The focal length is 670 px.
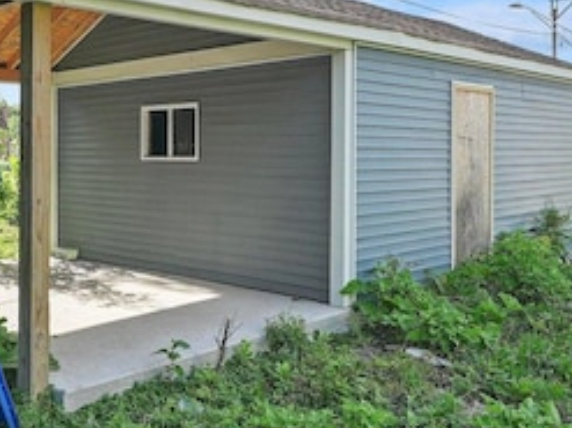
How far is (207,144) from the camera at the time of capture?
6.85 meters

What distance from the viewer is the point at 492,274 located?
6.93 m

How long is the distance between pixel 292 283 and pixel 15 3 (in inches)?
147

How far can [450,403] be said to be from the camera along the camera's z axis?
13.4 feet

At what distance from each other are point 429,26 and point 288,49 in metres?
2.73

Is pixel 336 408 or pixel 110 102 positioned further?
pixel 110 102

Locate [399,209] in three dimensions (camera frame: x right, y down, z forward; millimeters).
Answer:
(1048, -67, 6728)

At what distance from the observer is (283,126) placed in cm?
634

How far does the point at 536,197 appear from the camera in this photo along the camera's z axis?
365 inches

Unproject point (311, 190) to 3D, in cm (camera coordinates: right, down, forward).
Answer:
(20, -23, 622)

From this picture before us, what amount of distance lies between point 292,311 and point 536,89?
17.0 ft

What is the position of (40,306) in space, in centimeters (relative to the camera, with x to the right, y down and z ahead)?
(-143, 54, 380)

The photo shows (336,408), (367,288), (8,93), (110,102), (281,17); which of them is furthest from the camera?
(8,93)

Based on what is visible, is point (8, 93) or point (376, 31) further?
point (8, 93)

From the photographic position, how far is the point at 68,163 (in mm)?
8222

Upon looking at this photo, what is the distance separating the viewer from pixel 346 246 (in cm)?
605

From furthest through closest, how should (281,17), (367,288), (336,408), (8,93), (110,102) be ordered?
(8,93) → (110,102) → (367,288) → (281,17) → (336,408)

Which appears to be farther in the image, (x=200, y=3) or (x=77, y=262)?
(x=77, y=262)

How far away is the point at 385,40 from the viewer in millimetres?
6254

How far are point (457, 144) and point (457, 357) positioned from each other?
3050 millimetres

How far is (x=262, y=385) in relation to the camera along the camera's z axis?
440 centimetres

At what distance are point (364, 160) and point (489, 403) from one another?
2.62 meters

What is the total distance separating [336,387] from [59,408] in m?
1.68
